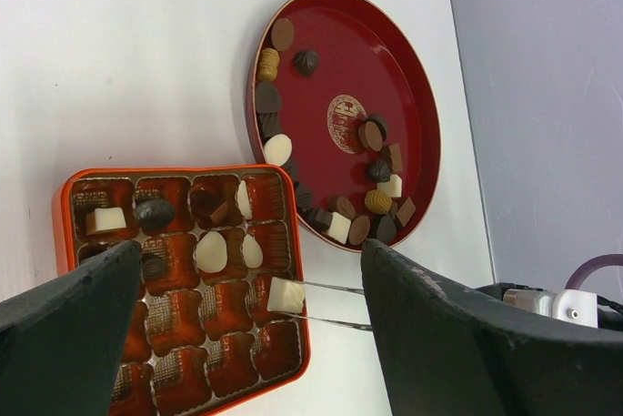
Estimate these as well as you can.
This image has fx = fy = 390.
Q1. How far must the fingertips go to be at the dark red plate at (x=367, y=81) in meters?
A1. ~0.408 m

Q2. How far must the fingertips go to be at the chocolate at (x=281, y=34) in meters?
A2. ~0.315 m

Q3. How far must the fingertips go to be at the white block at (x=105, y=220) in meters?
A3. ~0.161 m

